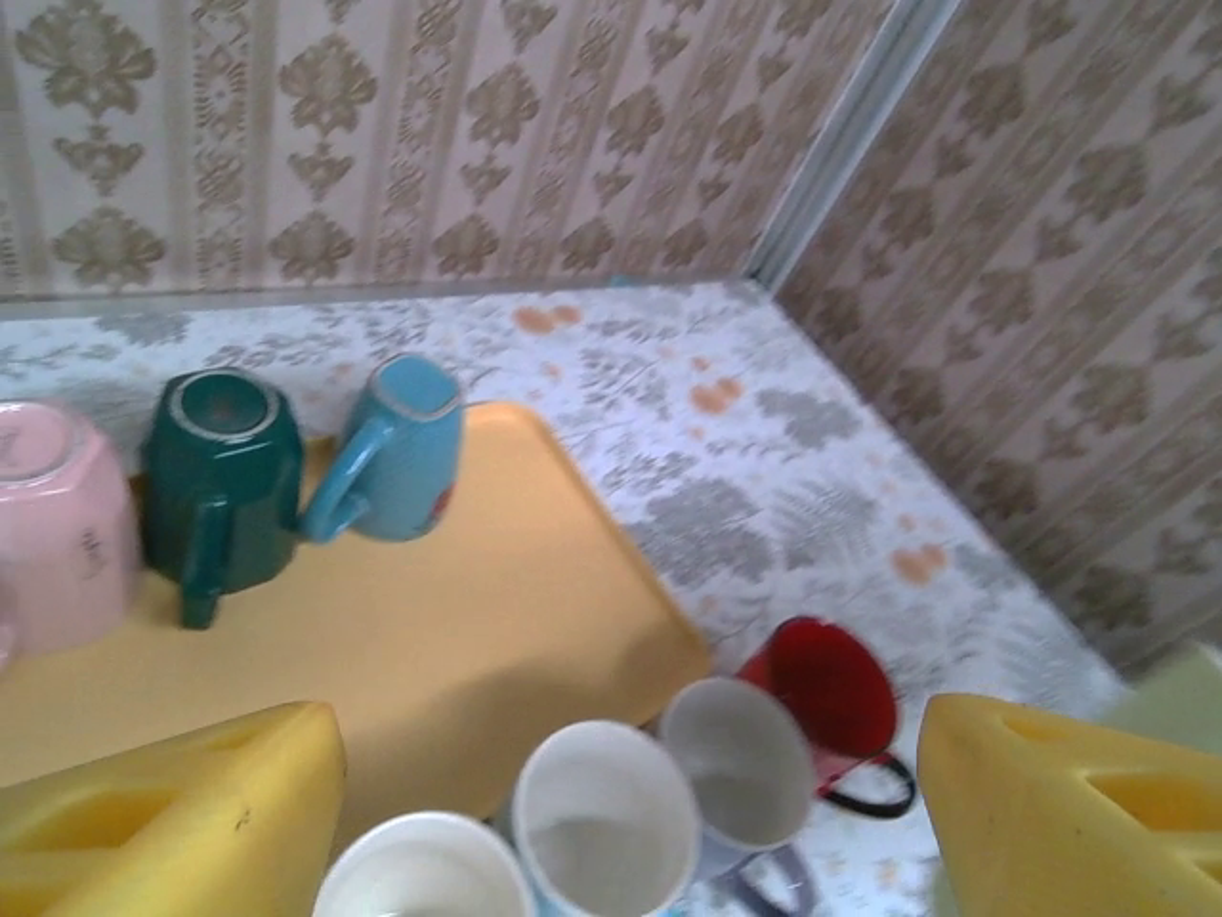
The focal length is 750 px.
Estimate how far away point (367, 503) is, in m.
0.453
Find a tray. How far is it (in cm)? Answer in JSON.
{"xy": [455, 644], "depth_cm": 44.9}
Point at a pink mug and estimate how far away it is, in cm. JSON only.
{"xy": [69, 545], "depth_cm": 32.3}
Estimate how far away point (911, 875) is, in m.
0.462
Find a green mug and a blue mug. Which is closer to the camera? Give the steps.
Green mug: at (222, 447), depth ≈ 35.0 cm
Blue mug: at (388, 486), depth ≈ 44.4 cm
Comparison: 35.0 < 44.4
Closer: green mug
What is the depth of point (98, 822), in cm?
7.1
